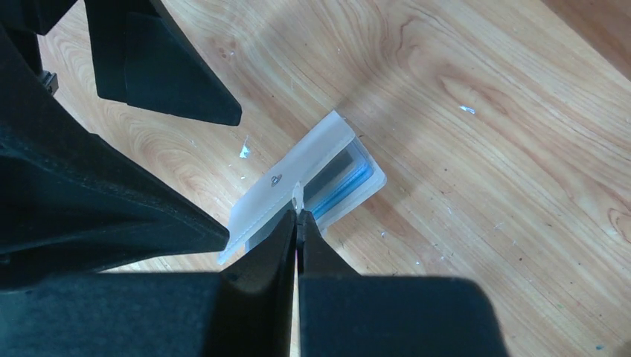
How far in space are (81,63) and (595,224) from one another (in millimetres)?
419

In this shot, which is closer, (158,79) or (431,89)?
(158,79)

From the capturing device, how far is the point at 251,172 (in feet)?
0.812

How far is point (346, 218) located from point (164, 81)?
143mm

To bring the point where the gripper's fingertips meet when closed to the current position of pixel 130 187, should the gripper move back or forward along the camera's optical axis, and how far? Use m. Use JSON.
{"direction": "back", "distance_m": 0.052}

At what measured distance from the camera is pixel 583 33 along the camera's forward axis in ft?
0.596

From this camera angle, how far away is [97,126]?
11.42 inches

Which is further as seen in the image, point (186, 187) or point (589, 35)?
point (186, 187)

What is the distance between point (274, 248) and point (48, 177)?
0.216ft

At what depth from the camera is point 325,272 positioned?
79 millimetres

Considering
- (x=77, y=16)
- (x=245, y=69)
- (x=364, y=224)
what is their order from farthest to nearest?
(x=77, y=16) → (x=245, y=69) → (x=364, y=224)

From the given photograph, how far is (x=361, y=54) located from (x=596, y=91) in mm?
142

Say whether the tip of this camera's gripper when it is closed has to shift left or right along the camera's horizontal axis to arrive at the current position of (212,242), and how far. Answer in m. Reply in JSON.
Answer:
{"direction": "left", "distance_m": 0.037}

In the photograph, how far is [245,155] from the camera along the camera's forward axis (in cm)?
24.9

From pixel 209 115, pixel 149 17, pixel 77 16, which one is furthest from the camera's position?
pixel 77 16

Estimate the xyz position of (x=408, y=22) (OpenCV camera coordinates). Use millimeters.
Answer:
(65, -104, 215)

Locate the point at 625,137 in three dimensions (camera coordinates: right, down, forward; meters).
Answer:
(0.179, -0.022, 0.182)

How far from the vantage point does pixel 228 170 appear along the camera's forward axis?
25.3cm

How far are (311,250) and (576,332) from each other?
0.645 ft

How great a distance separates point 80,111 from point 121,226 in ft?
0.825

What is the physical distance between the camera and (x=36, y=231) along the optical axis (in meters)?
0.097

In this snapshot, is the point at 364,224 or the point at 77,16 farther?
the point at 77,16

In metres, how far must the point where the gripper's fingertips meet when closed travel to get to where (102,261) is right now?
0.080

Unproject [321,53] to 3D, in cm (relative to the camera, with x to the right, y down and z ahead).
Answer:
(0.6, -9.0, 23.2)

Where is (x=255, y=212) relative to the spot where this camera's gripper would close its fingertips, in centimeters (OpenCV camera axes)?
(-2.6, 0.0, 2.8)

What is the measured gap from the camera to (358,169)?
0.520 ft

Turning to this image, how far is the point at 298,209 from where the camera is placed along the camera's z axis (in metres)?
0.142
